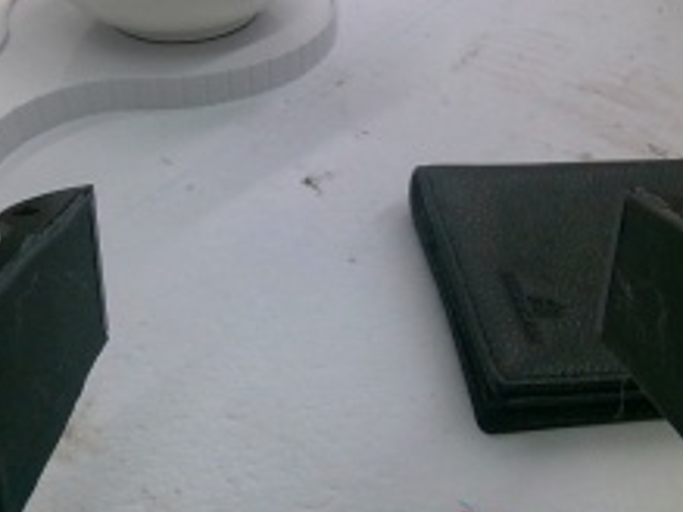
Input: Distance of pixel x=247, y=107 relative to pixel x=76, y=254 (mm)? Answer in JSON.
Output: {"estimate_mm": 213}
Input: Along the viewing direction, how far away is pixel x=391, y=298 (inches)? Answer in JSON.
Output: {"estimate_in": 8.6}
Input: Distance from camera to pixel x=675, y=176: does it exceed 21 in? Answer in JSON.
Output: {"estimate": false}
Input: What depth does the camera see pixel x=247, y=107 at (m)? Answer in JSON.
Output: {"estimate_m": 0.296}
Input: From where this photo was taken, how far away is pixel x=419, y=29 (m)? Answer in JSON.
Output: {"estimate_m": 0.363}
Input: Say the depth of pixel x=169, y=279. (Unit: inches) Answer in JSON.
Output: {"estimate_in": 8.6}
